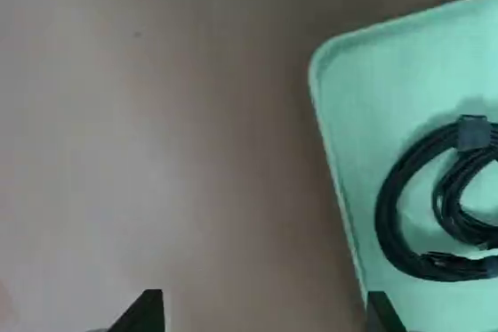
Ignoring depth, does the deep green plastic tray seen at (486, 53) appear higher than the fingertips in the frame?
Yes.

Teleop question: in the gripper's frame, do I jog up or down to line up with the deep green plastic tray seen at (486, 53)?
Go up.

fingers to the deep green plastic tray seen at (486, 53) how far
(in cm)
That's about 30.0 cm.

